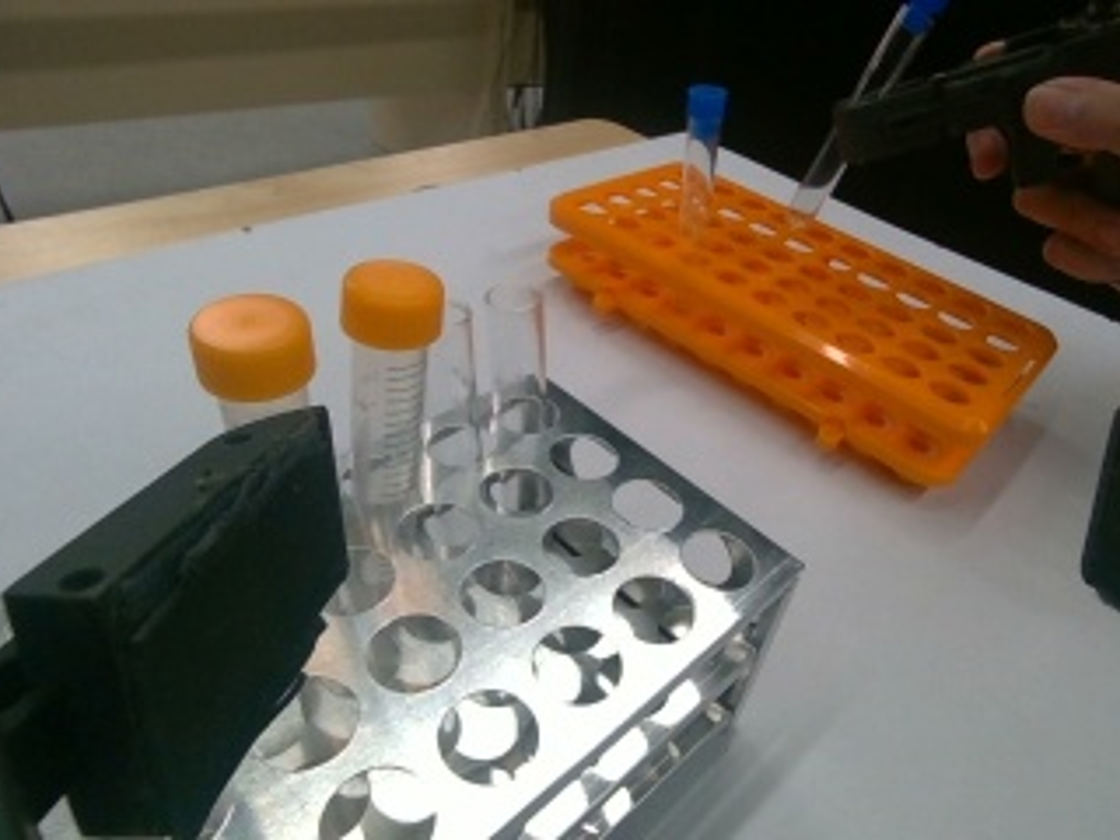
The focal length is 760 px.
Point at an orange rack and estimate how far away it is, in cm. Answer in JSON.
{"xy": [894, 358], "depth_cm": 33.0}
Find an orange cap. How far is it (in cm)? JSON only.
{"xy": [250, 327], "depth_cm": 13.7}
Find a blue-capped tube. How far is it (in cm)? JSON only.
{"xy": [708, 96], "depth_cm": 32.3}
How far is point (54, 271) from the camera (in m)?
0.40
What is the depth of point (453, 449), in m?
0.20
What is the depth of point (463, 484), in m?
0.19
